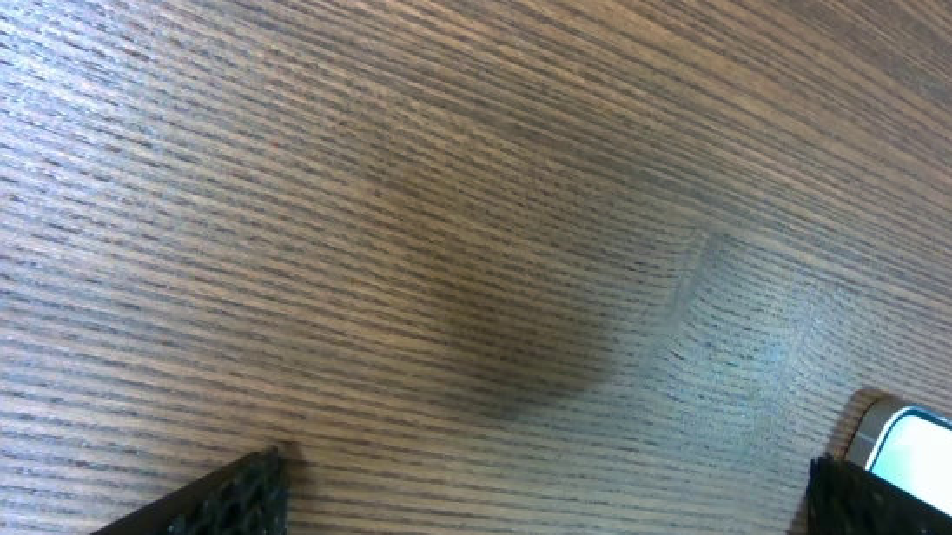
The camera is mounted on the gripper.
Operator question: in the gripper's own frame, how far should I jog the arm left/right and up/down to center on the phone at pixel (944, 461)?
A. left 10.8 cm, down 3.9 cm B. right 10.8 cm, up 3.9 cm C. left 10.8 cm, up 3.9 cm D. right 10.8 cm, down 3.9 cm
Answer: D
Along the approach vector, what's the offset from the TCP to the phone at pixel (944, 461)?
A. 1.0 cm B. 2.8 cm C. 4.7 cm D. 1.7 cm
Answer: C
